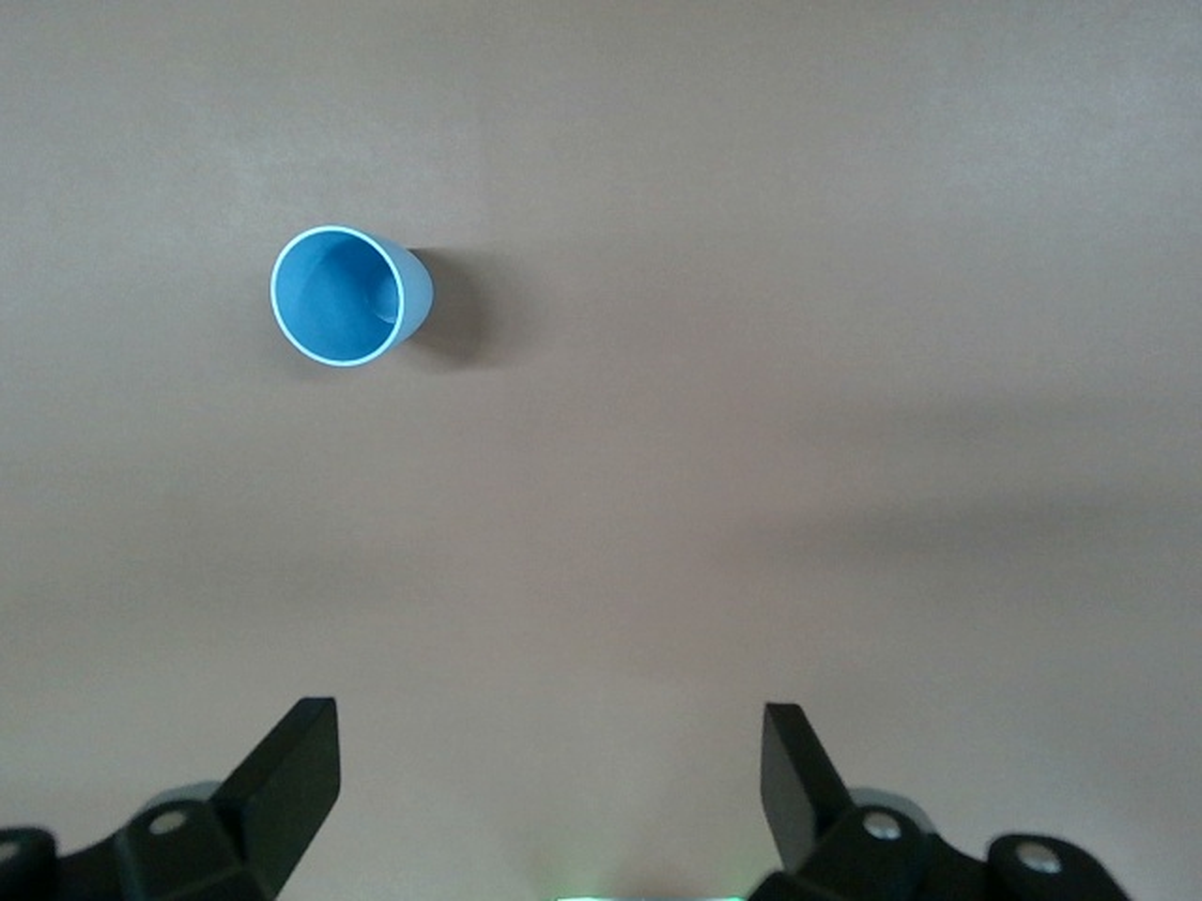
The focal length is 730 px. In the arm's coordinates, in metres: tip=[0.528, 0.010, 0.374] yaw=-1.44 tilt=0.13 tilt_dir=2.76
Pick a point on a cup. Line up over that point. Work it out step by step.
Cup: pixel (344, 299)
Spot straight below the gripper: (618, 418)
Offset right in the picture ≈ -0.186 m
Offset up in the picture ≈ 0.086 m
Picture right, in the arm's axes = (cos(yaw), sin(yaw)) = (cos(-1.44), sin(-1.44)) = (0.130, -0.991)
Picture up, in the arm's axes = (-sin(yaw), cos(yaw)) = (0.991, 0.130)
Move = offset right · picture right + offset up · picture up = -0.186 · (0.130, -0.991) + 0.086 · (0.991, 0.130) = (0.061, 0.196) m
New position = tip + move = (0.528, 0.010) + (0.061, 0.196) = (0.589, 0.206) m
Length of the move = √(0.061² + 0.196²) = 0.205 m
Lined up before moving (within 0.02 m)? 0.205 ≥ 0.02, so no
